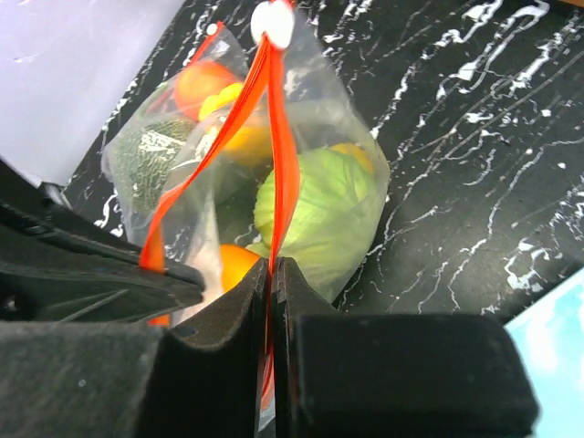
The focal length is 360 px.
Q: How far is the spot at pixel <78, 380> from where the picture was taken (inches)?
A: approximately 1.2 in
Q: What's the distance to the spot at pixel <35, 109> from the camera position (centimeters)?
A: approximately 52.7 cm
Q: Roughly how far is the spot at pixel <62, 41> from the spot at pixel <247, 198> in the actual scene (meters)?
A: approximately 0.362 m
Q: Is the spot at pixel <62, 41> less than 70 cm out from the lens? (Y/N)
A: Y
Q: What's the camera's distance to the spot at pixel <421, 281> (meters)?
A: approximately 0.327 m
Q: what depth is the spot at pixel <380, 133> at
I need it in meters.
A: approximately 0.368 m
